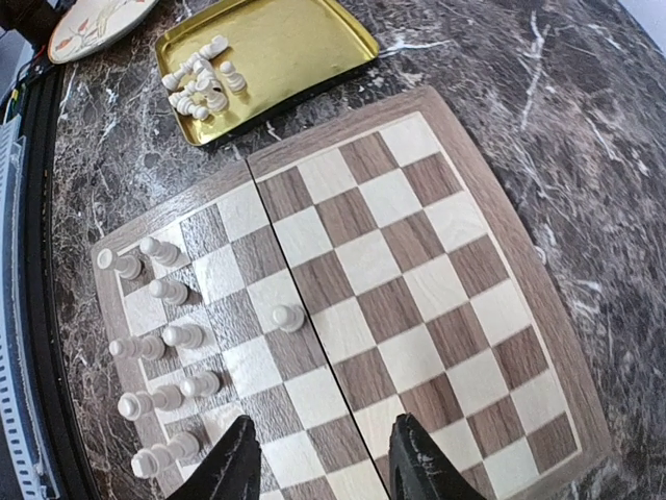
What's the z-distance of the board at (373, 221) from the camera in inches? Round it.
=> 8
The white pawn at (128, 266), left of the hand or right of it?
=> left
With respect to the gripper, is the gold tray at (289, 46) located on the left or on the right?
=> left
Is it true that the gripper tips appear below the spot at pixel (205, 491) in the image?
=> no
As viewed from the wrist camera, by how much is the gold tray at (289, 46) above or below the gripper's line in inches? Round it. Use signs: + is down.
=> -5
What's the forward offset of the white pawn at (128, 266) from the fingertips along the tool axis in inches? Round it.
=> 5
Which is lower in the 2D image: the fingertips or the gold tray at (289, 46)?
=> the fingertips
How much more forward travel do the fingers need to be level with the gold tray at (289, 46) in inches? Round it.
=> 11
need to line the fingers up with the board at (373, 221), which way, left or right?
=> right
